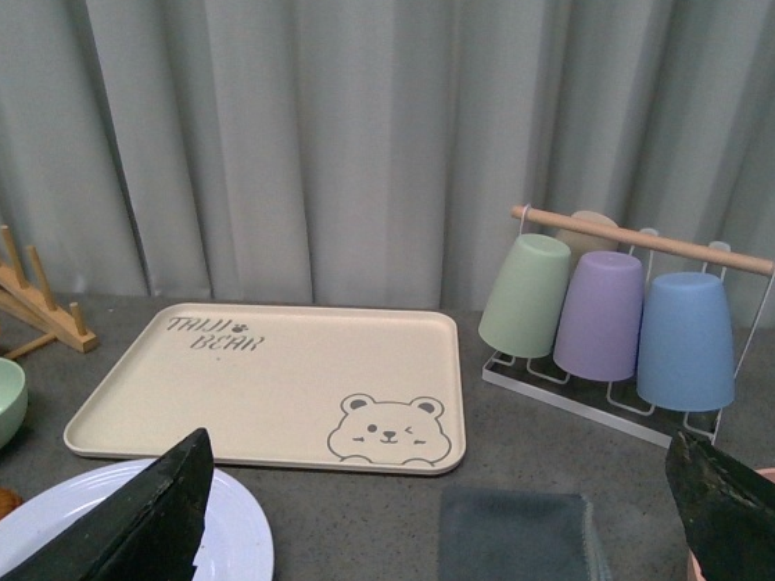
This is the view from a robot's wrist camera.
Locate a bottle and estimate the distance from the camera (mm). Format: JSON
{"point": null, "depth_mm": null}

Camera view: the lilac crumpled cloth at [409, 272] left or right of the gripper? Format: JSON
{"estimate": null}

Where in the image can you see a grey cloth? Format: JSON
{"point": [521, 565]}

